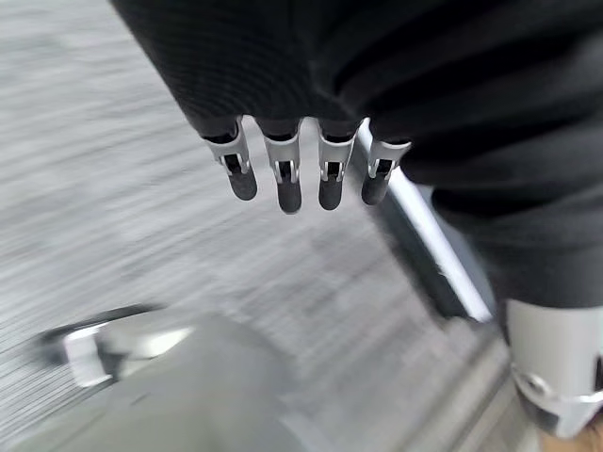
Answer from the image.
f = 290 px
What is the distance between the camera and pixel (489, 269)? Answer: 8.1 centimeters
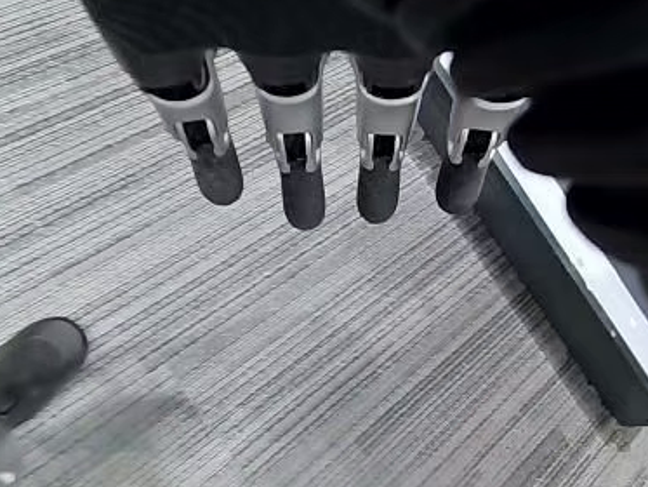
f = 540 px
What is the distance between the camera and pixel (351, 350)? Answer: 57.8 centimeters
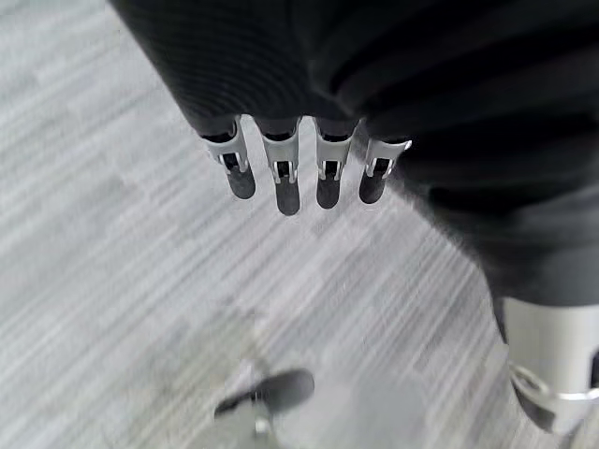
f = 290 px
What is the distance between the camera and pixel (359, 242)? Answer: 62.5 centimeters
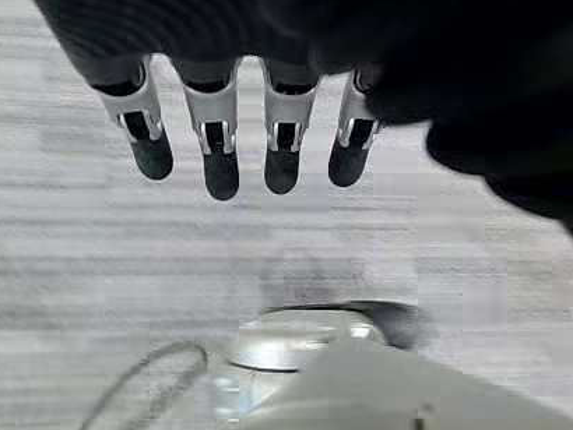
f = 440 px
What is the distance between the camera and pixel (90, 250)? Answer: 52.9 centimeters
